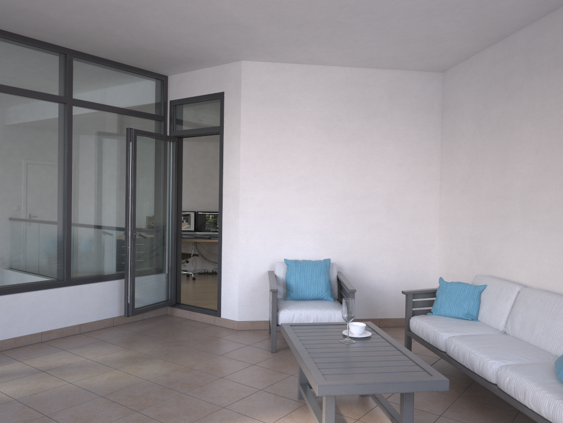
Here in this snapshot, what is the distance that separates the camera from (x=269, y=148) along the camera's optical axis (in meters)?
5.29

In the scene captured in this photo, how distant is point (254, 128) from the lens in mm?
5265

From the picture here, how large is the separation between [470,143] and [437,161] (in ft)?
2.15

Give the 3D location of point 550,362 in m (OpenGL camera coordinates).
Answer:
(1.71, -0.96, -3.10)

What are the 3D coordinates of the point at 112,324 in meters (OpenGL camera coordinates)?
(-1.85, -1.23, -5.35)

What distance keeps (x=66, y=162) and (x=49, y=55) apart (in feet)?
3.43

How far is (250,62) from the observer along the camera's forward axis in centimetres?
524

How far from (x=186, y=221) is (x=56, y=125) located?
5.08 metres

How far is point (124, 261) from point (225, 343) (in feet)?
5.26

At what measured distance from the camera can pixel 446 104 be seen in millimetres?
5459

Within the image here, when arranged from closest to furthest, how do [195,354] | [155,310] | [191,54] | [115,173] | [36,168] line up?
[195,354]
[36,168]
[191,54]
[115,173]
[155,310]

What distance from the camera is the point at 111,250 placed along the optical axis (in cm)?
539

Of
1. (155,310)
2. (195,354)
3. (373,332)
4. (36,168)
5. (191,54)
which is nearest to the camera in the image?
(373,332)

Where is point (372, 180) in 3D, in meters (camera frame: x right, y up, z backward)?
(1.02, 0.35, -5.46)

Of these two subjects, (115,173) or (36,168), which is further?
(115,173)

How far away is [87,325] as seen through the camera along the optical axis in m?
5.10

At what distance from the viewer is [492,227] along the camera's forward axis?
4.54 m

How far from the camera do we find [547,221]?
3.81m

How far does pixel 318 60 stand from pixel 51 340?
392 centimetres

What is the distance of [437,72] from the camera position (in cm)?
555

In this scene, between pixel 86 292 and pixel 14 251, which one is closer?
pixel 14 251

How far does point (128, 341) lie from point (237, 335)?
109 cm

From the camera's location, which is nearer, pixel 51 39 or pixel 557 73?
pixel 557 73
